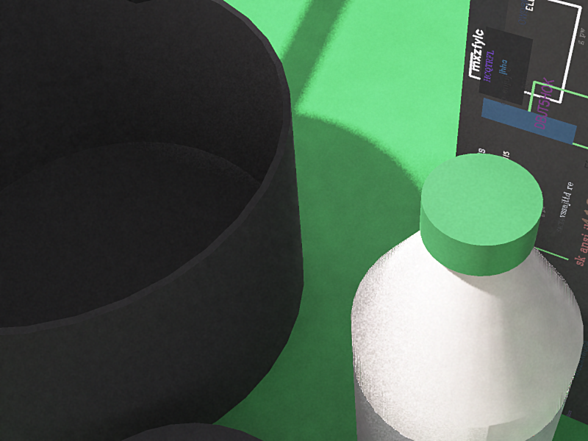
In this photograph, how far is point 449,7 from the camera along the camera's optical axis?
0.563 metres

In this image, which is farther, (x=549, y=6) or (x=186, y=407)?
(x=186, y=407)

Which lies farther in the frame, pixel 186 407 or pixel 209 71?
pixel 209 71

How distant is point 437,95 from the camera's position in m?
0.516

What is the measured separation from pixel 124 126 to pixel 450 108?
0.606 ft

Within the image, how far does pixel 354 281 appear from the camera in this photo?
1.445 feet

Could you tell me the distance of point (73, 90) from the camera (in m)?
0.473

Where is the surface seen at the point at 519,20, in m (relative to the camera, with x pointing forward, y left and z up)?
(0.245, -0.062, 0.055)

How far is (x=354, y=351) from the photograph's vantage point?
27.0 cm

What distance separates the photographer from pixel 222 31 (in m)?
0.414

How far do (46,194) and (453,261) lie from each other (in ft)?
1.044

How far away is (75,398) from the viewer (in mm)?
340

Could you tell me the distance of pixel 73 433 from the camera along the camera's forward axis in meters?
0.365

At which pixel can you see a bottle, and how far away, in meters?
(466, 317), 0.235 meters

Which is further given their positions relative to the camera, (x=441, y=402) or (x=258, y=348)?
(x=258, y=348)

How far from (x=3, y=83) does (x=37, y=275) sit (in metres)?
0.100

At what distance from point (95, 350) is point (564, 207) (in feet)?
0.555

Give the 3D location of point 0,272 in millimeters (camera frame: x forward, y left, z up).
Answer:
(457, 151, -27)
